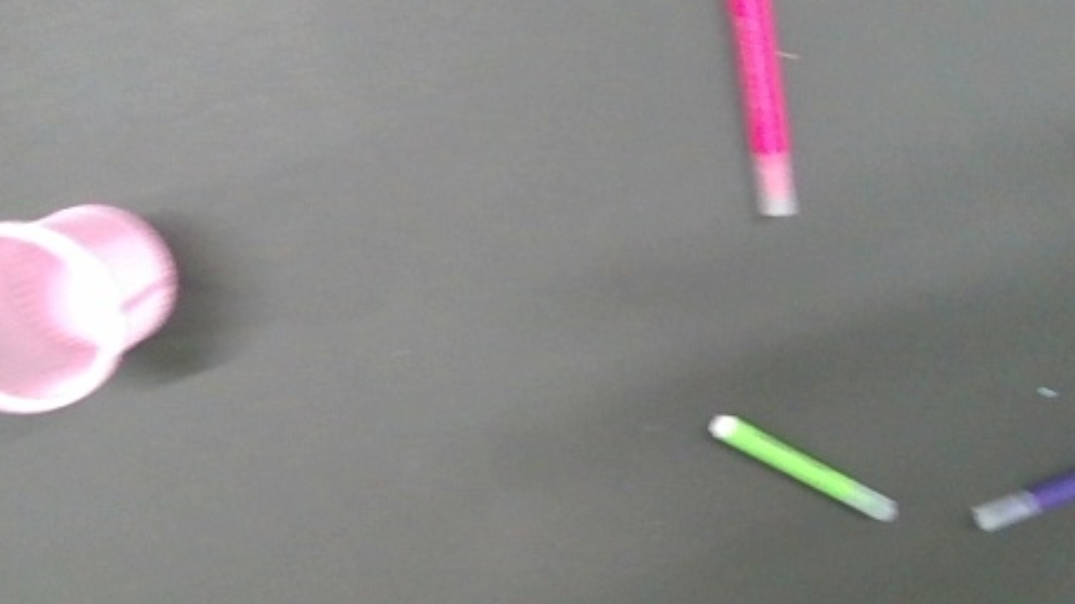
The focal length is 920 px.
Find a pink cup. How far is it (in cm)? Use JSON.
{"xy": [27, 311], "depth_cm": 50.8}
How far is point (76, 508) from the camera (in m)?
0.56
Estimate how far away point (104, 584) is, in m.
0.58
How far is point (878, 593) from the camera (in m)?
0.61
